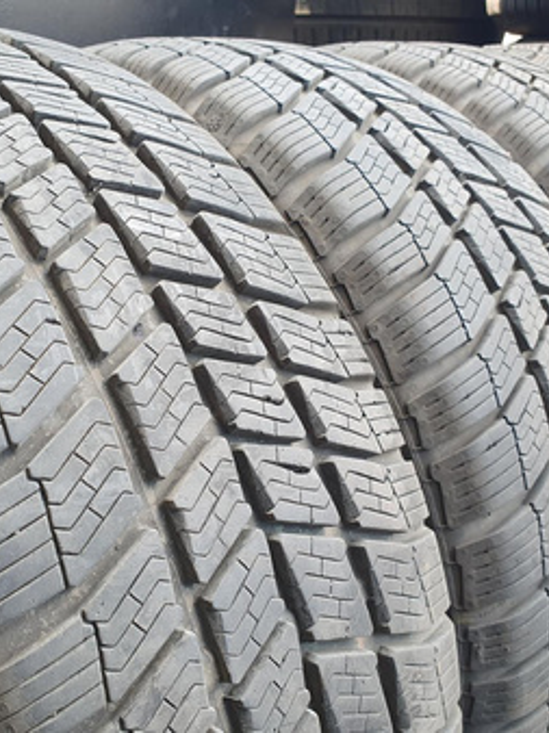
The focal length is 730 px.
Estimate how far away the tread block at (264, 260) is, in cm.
28.1
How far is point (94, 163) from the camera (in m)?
0.26
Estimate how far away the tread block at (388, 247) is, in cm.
34.4
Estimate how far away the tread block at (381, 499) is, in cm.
26.1
